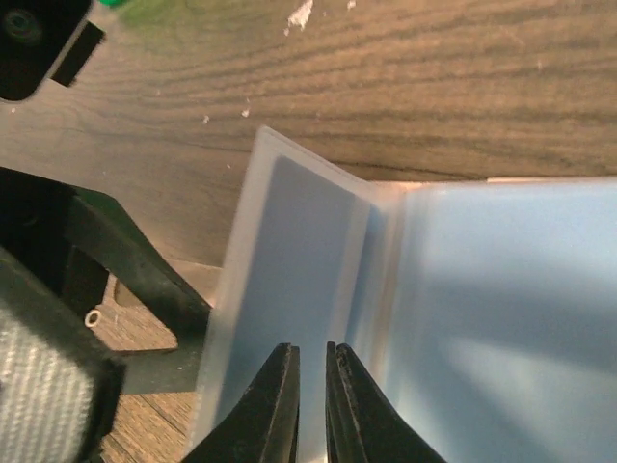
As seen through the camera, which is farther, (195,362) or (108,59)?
(108,59)

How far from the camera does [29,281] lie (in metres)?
0.061

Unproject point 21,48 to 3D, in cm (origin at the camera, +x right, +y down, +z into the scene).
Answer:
(-7.8, -5.0, 10.2)

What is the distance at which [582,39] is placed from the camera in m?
0.117

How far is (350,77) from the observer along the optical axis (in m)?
0.166

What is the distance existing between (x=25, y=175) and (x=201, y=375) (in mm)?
79

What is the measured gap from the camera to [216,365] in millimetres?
95

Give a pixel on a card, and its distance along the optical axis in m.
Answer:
(290, 251), 0.112 m

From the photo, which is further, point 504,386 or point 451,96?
point 451,96

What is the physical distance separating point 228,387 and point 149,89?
0.245 m

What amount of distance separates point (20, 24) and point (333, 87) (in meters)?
0.114

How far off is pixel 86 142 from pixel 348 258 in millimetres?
284

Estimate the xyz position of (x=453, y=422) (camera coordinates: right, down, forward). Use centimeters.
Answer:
(3.8, 4.9, 9.7)

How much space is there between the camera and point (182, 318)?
0.096 m

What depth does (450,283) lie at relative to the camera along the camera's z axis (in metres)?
0.107

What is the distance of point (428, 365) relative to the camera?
4.12 inches

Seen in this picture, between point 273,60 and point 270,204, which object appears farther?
point 273,60

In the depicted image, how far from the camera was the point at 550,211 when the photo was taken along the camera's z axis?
99 mm
